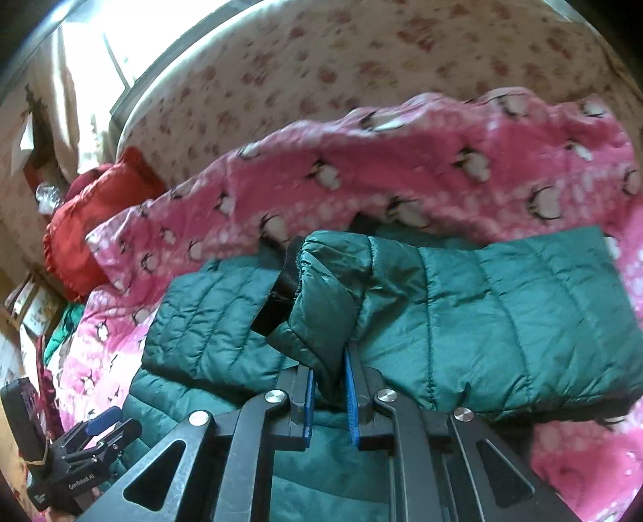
sensor-to-surface at <194, 127> distance - 36.0 cm
deeper object, the surface at <207, 229> vs the surface at <332, 189> - The surface at <207, 229>
the surface at <328, 175> compared to the surface at <220, 168>, nearer - The surface at <328, 175>
the surface at <332, 189> to the surface at <194, 127> straight line - 32.3 cm
depth of the surface at <375, 454> - 13.3 cm
